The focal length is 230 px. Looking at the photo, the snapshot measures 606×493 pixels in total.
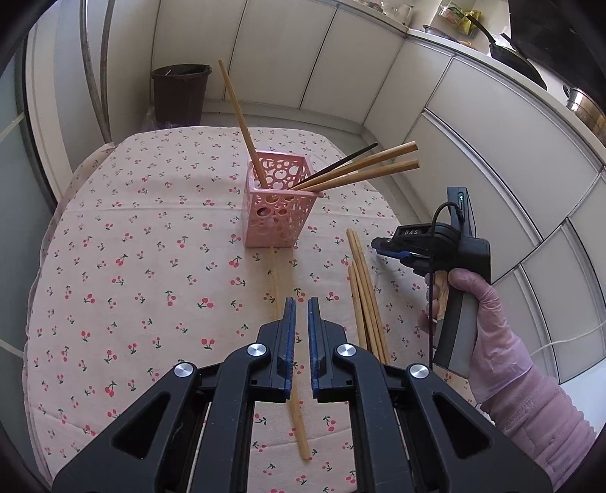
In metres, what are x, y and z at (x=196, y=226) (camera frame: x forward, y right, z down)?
(0.291, -0.144, -0.029)

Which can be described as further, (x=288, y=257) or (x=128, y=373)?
(x=288, y=257)

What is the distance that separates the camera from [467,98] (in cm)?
57.2

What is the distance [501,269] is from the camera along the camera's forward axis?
0.540 m

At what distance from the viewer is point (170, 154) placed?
13.97 inches

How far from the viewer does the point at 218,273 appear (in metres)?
0.263

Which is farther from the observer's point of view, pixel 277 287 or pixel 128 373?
pixel 277 287

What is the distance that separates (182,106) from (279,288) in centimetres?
85.3

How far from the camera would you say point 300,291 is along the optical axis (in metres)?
0.281

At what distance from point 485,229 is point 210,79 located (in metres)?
1.310

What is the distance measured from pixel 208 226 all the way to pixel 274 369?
0.874ft

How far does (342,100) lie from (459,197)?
113.8cm

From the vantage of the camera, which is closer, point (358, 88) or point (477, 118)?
point (477, 118)

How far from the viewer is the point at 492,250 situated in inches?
22.58

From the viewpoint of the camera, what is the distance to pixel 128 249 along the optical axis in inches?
9.34

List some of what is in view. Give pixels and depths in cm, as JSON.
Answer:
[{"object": "cherry-print cloth", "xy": [132, 265], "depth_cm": 22.8}, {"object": "dark bin", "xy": [182, 95], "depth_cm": 65.7}, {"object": "basket", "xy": [280, 212], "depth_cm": 25.3}]

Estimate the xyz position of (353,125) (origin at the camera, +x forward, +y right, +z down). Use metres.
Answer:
(1.250, 0.305, -0.733)

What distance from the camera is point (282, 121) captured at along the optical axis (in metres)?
1.128
